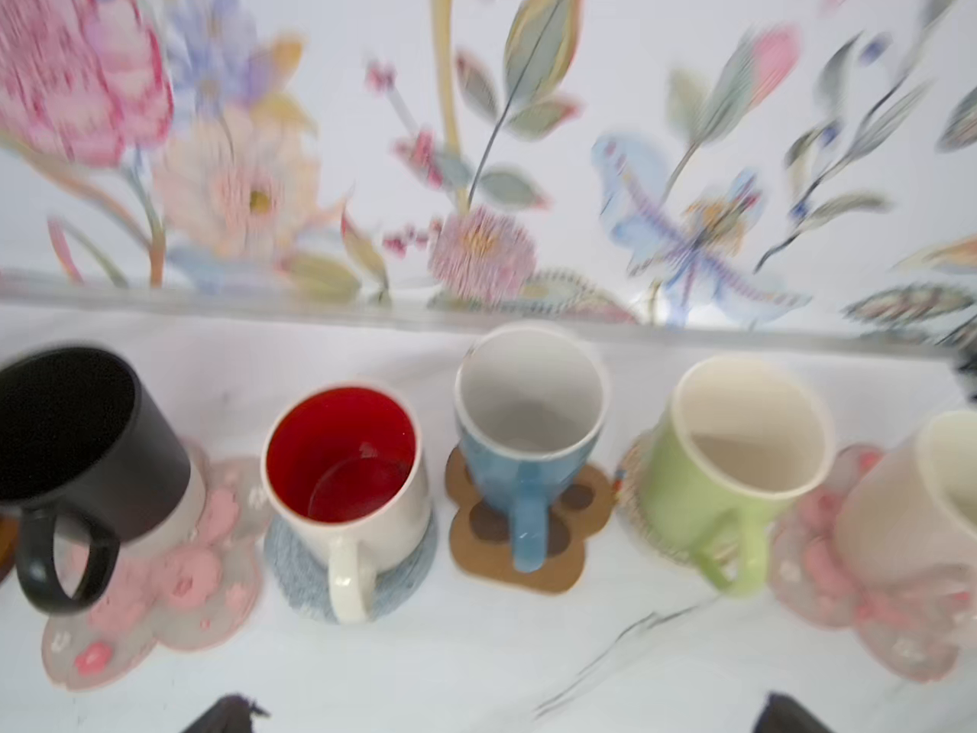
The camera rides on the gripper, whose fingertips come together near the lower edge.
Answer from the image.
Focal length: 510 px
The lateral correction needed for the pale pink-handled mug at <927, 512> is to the right.
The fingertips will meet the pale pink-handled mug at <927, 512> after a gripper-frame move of 0.221 m to the right, 0.066 m down and 0.151 m forward.
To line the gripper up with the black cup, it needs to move 0.253 m to the left.
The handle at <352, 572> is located 0.177 m from the end effector's fingertips.
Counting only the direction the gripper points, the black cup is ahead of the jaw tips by 0.203 m.
